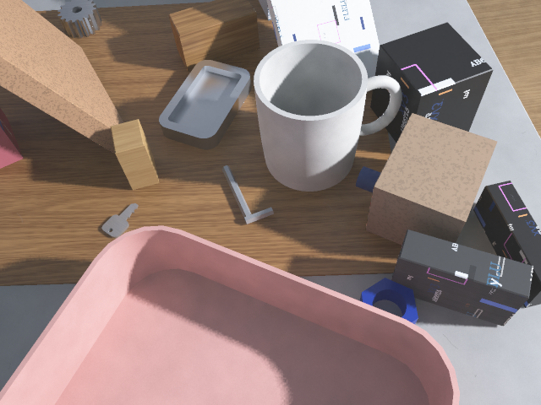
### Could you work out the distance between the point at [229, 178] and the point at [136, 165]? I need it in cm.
8.2

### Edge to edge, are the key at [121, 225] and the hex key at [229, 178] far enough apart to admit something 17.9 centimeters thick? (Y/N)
N

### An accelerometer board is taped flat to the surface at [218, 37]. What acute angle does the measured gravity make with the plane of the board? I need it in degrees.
0

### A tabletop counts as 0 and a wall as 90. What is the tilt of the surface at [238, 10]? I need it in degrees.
0

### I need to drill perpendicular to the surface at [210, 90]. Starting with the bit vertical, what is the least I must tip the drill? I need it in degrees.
0

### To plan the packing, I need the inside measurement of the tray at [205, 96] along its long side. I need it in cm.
8.1

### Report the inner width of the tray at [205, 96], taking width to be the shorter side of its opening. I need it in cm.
4.3

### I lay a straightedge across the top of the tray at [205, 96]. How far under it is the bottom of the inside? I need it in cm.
0.8

